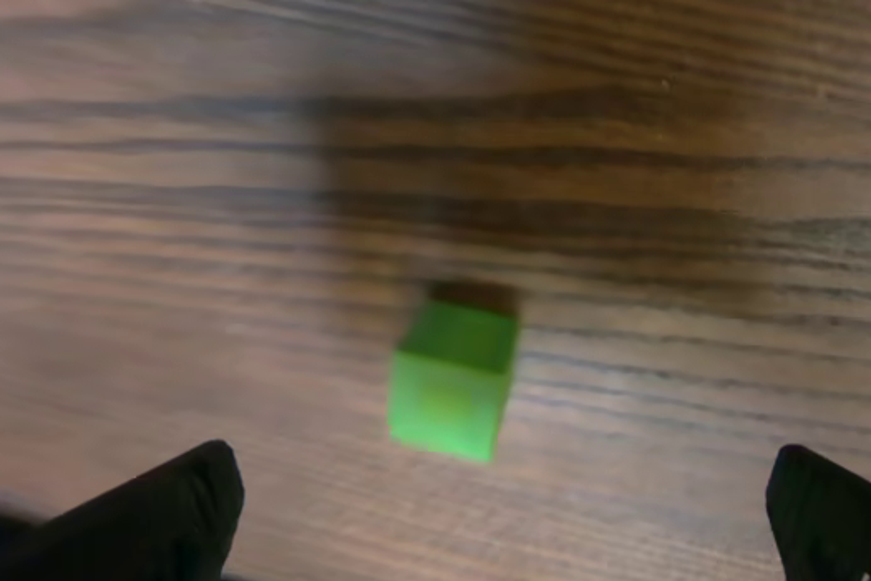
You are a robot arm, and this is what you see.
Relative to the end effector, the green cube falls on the left.
